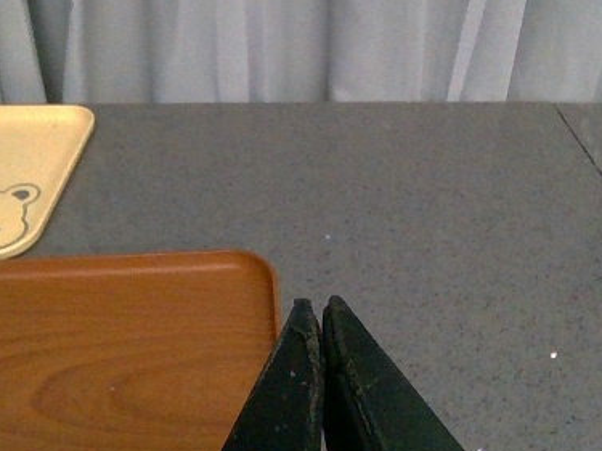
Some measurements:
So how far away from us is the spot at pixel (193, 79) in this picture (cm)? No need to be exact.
65 centimeters
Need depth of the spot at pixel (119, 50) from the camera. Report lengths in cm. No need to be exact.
65 centimeters
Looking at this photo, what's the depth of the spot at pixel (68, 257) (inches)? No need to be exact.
18 inches
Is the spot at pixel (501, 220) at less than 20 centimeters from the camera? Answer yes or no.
No
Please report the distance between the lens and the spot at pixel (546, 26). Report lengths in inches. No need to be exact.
24 inches
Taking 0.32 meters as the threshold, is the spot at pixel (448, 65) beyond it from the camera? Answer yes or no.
Yes
